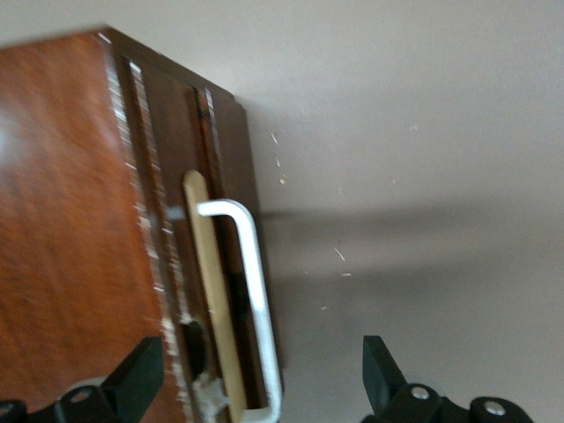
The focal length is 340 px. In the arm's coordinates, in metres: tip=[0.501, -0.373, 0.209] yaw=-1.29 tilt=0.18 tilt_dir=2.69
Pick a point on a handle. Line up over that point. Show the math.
Handle: pixel (256, 291)
Where the gripper would land: (298, 229)
Gap right in the picture: about -0.016 m
Gap up in the picture: about 0.000 m
Picture right, in the arm's axes = (cos(yaw), sin(yaw)) = (cos(-1.29), sin(-1.29)) = (0.277, -0.961)
Picture up, in the arm's axes = (-sin(yaw), cos(yaw)) = (0.961, 0.277)
Move = gap right * picture right + gap up * picture up = -0.016 * (0.277, -0.961) + 0.000 * (0.961, 0.277) = (-0.004, 0.015) m
Goal = tip + move = (0.501, -0.373) + (-0.004, 0.015) = (0.497, -0.358) m
Distance to move = sqrt((-0.004)^2 + 0.015^2) = 0.016 m
Lined up before the move (within 0.02 m)? 0.016 < 0.02, so yes
